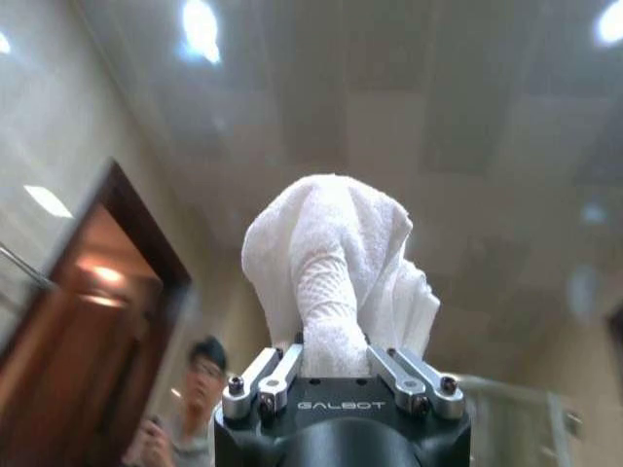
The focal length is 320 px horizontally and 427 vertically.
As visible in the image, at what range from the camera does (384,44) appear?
989 mm

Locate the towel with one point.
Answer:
(337,264)

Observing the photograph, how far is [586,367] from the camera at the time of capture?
4.648ft

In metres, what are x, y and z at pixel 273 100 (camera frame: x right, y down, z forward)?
(-0.165, -0.392, 1.197)

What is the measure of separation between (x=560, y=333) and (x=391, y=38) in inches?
58.17

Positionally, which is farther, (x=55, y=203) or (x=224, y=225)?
(x=224, y=225)

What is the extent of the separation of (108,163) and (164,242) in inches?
16.00

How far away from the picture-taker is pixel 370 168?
129.9 centimetres

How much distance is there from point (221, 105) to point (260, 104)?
0.17m

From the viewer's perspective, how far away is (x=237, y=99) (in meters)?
1.23

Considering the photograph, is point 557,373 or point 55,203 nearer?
point 55,203

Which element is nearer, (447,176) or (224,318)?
(447,176)

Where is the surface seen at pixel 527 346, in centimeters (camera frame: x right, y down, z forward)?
(125.9, 49.0, 187.1)

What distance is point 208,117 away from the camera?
1.30 m

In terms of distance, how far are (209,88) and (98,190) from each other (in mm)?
537

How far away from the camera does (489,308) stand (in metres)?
1.72

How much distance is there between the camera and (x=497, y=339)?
74.36 inches

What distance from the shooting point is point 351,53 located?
1.03 metres
